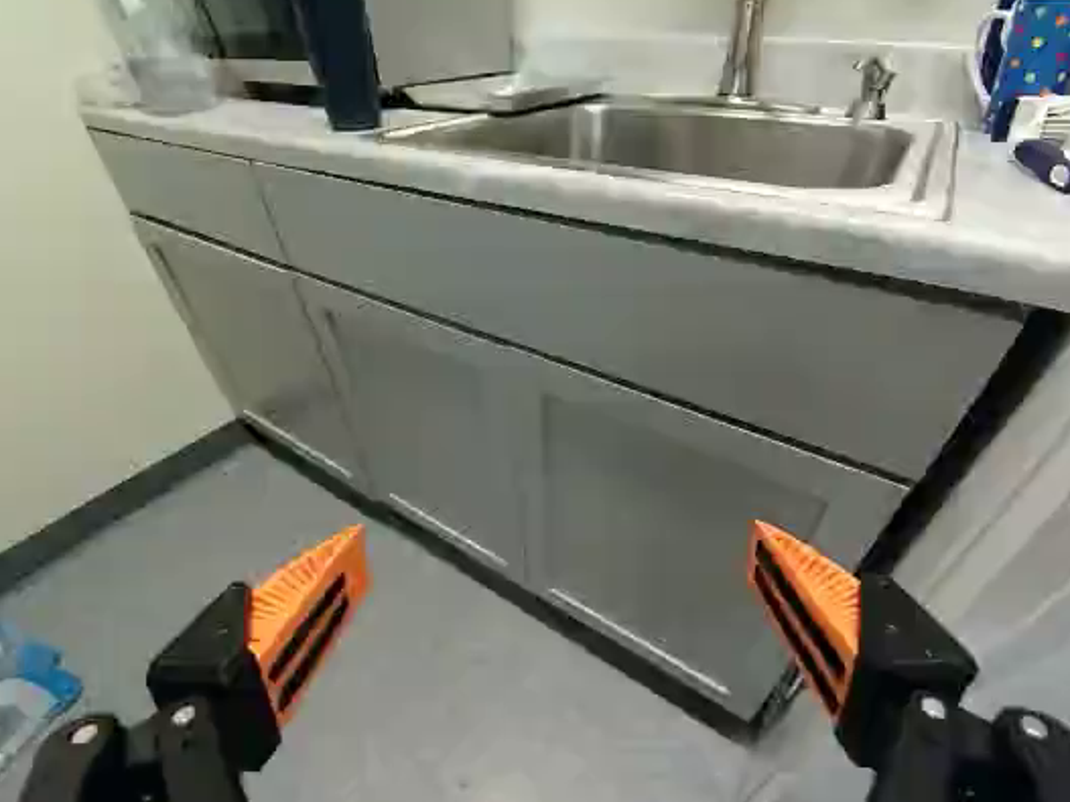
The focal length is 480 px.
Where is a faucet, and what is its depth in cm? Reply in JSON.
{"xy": [750, 9], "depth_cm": 66.2}
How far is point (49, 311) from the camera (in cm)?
96.1
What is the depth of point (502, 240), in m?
0.511
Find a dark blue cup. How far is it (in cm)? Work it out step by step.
Location: (336, 45)
Edges: (309, 55), (371, 42)
Size in pixels = √((371 − 309)² + (55 − 42)²) = 63 px
Actual size ≈ 7.6 cm
Depth = focal length × actual size ÷ size in pixels = 480 × 7.6 ÷ 63 = 57.9 cm
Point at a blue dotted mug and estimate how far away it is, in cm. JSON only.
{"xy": [1048, 49], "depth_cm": 50.5}
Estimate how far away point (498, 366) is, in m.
0.632
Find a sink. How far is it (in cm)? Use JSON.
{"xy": [740, 145], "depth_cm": 73.4}
